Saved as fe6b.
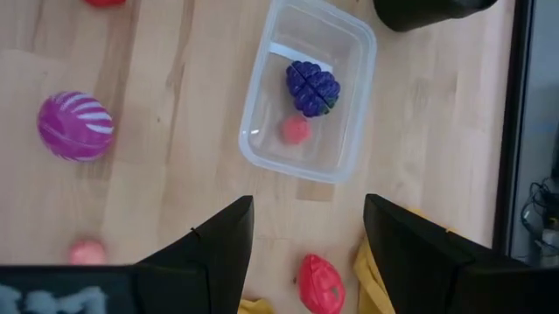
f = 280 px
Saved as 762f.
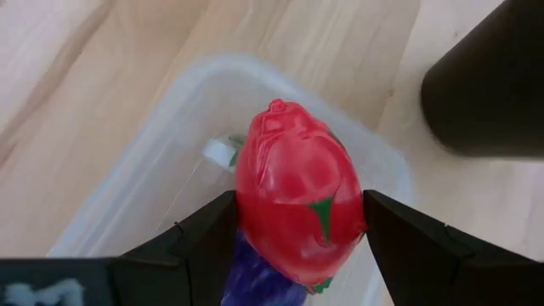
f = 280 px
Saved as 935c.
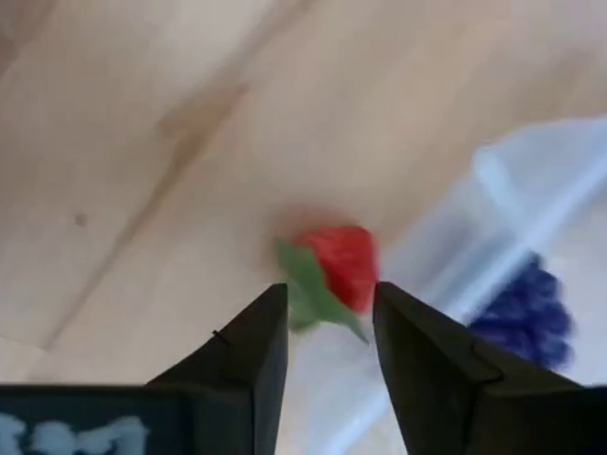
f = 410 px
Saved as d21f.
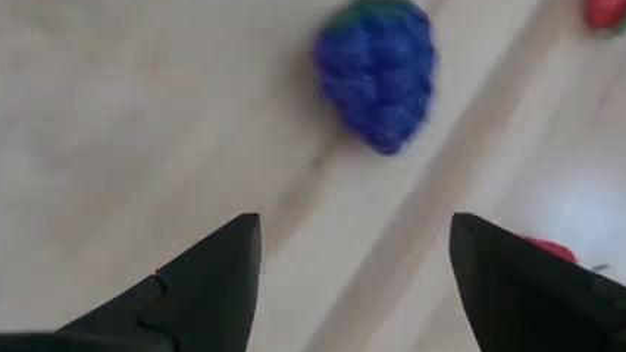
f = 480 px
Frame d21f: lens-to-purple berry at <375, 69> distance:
16.5 cm
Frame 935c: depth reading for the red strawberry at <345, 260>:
13.1 cm
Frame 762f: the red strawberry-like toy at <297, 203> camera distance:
8.2 cm
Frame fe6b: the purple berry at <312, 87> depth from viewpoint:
28.6 cm
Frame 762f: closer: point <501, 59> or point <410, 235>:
point <410, 235>
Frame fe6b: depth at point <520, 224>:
43.2 cm
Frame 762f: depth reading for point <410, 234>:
7.2 cm
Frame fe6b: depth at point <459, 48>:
41.8 cm
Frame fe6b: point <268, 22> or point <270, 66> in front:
point <268, 22>
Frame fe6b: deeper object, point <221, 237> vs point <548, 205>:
point <548, 205>
